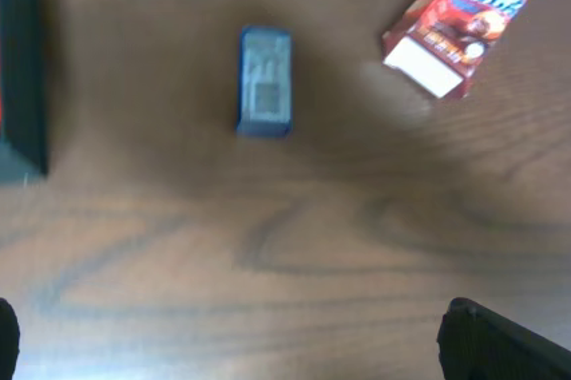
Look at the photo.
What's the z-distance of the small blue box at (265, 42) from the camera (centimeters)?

32.3 cm.

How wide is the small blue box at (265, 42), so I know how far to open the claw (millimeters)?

38 mm.

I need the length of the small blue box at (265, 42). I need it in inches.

3.2 in.

